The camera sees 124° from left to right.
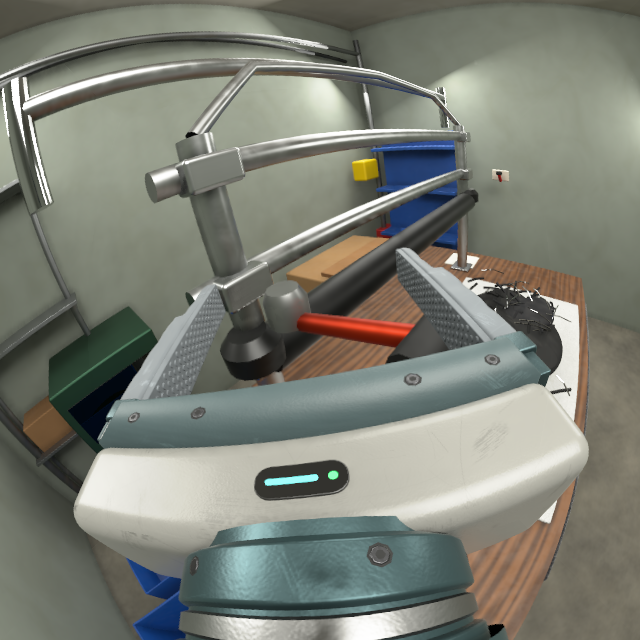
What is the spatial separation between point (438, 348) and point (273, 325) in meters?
0.219

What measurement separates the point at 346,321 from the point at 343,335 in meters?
0.016

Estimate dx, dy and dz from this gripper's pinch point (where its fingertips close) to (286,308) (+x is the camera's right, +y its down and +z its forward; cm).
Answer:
(-3.2, 1.4, 15.3)

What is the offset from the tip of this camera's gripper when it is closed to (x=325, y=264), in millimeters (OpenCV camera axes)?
(48, -371, 1892)

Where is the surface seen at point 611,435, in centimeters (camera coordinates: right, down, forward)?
(169.0, 67.0, 101.8)

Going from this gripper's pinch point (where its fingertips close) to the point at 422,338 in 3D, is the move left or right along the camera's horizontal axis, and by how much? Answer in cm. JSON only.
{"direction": "right", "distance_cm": 9.3}

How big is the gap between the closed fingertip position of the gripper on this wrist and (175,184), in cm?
25.5

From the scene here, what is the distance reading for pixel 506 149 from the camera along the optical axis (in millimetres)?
1736

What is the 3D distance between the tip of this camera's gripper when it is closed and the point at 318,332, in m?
0.151

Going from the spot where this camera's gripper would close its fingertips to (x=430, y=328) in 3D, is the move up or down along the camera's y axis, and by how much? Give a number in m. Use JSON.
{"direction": "down", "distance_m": 0.035}

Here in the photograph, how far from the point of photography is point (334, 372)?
0.964 metres

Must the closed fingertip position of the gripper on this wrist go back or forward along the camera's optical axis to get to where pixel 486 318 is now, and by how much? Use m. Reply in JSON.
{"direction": "back", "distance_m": 0.100}

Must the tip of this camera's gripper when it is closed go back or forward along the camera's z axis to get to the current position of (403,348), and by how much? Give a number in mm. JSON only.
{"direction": "forward", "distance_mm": 20}

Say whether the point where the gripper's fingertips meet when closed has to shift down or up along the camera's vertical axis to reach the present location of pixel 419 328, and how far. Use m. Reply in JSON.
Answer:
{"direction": "down", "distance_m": 0.035}

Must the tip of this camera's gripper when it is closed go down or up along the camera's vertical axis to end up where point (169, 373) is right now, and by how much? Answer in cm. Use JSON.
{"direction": "down", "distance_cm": 5.2}

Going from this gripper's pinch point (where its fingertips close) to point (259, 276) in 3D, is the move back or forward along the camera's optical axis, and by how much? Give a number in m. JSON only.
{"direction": "forward", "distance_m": 0.230}

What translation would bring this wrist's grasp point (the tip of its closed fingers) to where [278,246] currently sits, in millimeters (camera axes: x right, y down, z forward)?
(-63, -99, 289)

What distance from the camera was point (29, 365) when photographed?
0.959m

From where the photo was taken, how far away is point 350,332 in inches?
12.24
